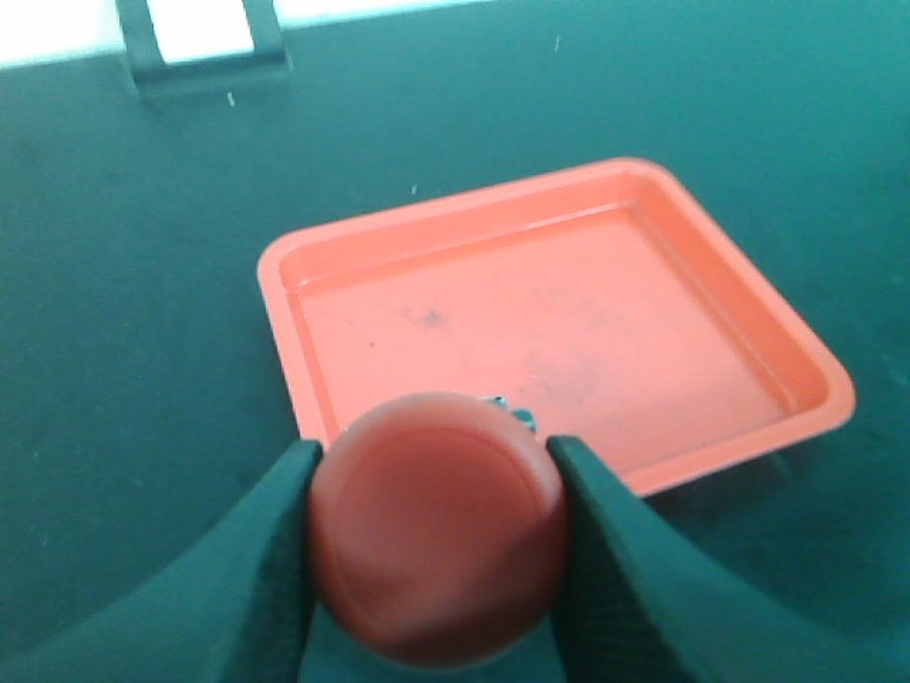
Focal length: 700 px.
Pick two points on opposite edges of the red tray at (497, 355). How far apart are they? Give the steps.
Actual span ≈ 33.1 cm
Edges: (293, 402), (778, 293)
Span in the image = √((778 - 293)² + (402 - 293)²) = 497 px
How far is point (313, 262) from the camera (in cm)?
51.7
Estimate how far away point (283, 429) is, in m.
0.45
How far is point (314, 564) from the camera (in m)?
0.10
